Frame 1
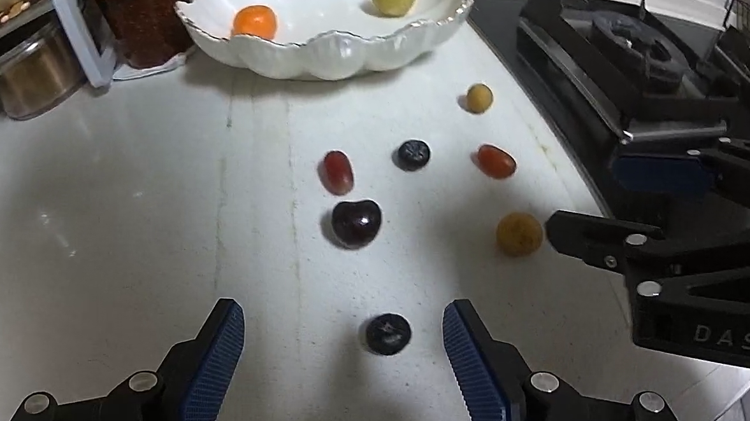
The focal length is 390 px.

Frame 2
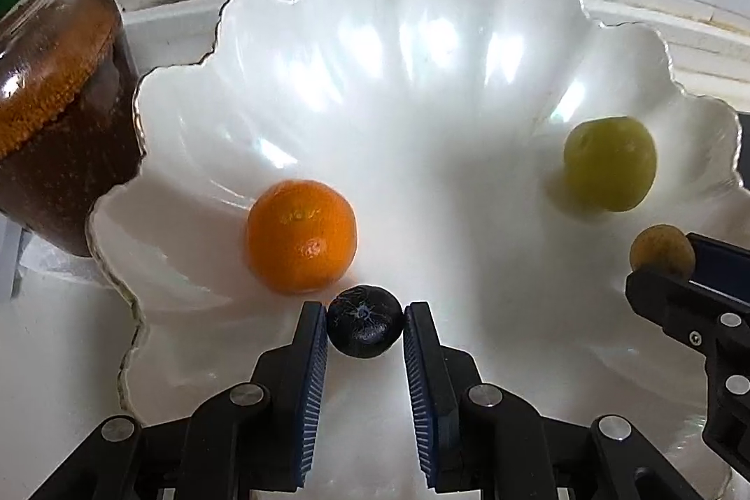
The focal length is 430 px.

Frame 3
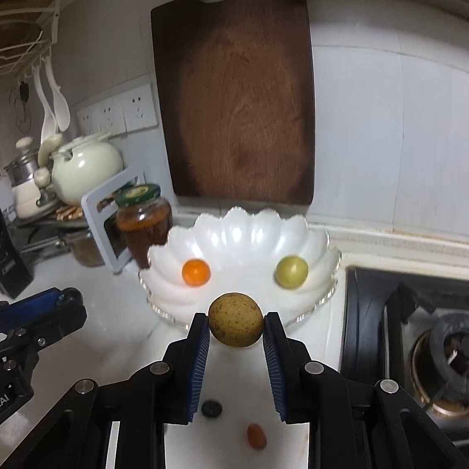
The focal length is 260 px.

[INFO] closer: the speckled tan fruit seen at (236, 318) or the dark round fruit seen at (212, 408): The speckled tan fruit
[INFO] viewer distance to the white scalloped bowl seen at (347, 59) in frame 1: 269 mm
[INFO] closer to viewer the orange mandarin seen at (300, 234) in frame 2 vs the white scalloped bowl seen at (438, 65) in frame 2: The orange mandarin
